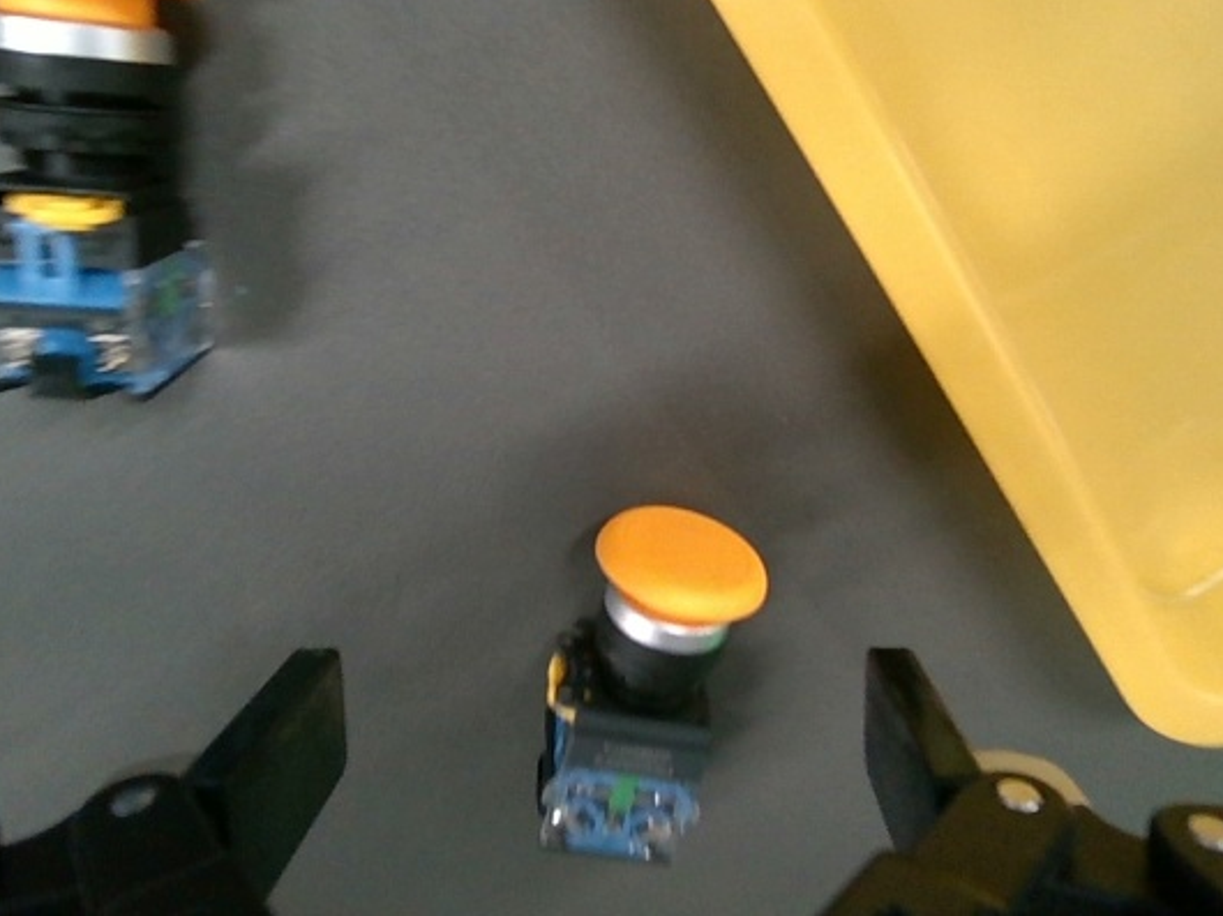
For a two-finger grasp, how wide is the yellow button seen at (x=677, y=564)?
My estimate is 3.8 cm.
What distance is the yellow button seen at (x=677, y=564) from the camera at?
Roughly 19.2 cm.
